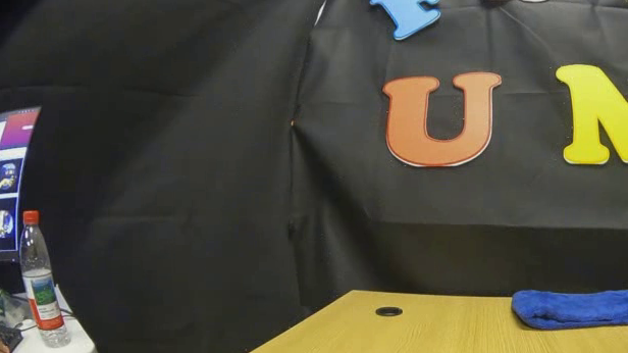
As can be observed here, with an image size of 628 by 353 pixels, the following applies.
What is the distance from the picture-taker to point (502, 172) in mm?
634

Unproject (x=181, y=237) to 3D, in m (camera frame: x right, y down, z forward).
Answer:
(-0.338, 0.145, 0.757)

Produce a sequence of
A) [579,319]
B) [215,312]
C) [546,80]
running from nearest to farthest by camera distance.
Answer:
1. [579,319]
2. [546,80]
3. [215,312]

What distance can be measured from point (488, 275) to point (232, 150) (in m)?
0.733

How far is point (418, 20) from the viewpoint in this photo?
2.848ft

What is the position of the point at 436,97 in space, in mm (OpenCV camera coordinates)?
(293, -239, 772)

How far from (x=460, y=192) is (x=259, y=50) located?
756 mm

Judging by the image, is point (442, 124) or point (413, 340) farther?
point (442, 124)

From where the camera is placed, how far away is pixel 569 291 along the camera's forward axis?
1.607 ft

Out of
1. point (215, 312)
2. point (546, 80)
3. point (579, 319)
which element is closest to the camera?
point (579, 319)

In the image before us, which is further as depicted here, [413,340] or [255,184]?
[255,184]

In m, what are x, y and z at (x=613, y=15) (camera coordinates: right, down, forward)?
(0.703, -0.580, 0.509)

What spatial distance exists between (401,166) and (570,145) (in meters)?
0.410

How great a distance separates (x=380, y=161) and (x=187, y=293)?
0.617m

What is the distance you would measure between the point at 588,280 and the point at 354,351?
1.747 ft

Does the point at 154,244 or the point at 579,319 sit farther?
the point at 154,244

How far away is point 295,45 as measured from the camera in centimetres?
101.9

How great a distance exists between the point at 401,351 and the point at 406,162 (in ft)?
1.710

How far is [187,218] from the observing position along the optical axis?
2.534ft

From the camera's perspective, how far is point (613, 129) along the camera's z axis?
491 mm

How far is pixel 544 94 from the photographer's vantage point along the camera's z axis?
0.608m

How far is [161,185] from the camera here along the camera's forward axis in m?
0.749

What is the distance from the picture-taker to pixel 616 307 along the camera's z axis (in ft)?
1.080
